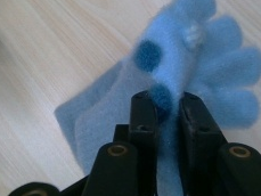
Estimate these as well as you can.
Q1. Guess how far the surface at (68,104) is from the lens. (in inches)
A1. The surface at (68,104) appears at a camera distance of 8.1in.

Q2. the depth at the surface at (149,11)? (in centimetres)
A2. The camera is separated from the surface at (149,11) by 20.9cm.

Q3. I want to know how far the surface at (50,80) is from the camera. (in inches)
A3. The surface at (50,80) appears at a camera distance of 8.4in.

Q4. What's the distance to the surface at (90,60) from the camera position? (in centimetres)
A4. The surface at (90,60) appears at a camera distance of 21.1cm.

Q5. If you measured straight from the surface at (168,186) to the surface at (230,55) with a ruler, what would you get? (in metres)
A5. distance from the surface at (168,186) to the surface at (230,55) is roughly 0.064m

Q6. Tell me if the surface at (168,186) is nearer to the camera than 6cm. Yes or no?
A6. No

